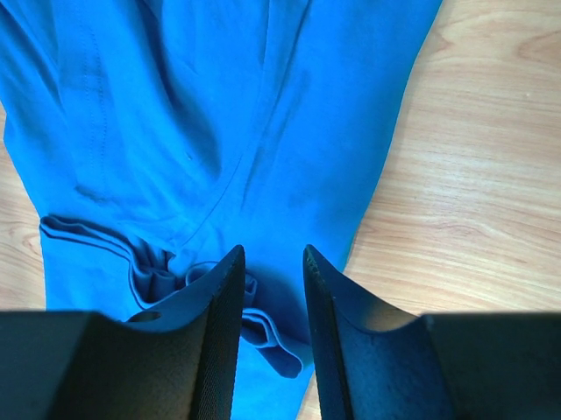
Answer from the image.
Question: camera to pixel column 301, row 108 distance pls
Answer: 0.162 metres

Question: In the actual world, pixel column 214, row 233 is how far from pixel column 368, row 87?
Answer: 0.110 metres

Question: Depth of pixel column 329, row 207 from the viewer?
Answer: 0.171 metres

Question: Estimate the distance between the camera and pixel column 518, row 195.
Answer: 0.153 metres

Question: Estimate, in the real 3D scene, the distance from pixel column 301, row 108 to pixel column 316, row 225.
Answer: 0.059 metres

